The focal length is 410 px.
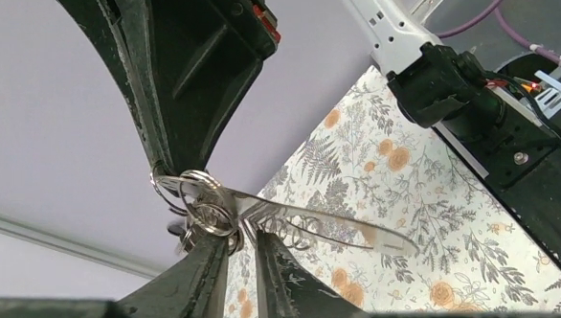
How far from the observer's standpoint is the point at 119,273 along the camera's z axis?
96.7cm

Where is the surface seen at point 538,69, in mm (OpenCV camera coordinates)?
(312, -107, 531)

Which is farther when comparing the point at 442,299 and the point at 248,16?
the point at 442,299

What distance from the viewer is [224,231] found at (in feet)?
0.474

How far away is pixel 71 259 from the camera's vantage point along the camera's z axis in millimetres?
909

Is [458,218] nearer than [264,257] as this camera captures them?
No

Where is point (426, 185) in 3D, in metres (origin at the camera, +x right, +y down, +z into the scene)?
(0.198, 0.037, 0.578)

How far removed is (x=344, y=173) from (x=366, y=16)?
30.1 cm

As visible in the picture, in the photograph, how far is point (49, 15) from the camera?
2.138 ft

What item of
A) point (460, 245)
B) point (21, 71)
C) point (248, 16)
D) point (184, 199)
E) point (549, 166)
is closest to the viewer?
point (184, 199)

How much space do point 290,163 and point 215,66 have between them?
0.692 meters

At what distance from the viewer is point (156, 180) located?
149 mm

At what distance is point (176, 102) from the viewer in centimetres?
15.9

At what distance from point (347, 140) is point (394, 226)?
0.713ft

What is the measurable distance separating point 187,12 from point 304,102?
671 millimetres

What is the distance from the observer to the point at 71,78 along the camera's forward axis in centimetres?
71.5

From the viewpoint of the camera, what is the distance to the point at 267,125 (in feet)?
2.807

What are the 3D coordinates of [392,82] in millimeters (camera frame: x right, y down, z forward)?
(126, -85, 484)

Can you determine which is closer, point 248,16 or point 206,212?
point 206,212

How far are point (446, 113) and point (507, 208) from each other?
12.9 centimetres

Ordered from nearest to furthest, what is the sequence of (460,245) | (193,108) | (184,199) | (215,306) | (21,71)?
(215,306), (184,199), (193,108), (460,245), (21,71)

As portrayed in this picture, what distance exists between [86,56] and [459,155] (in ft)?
2.007

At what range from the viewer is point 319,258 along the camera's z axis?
680mm
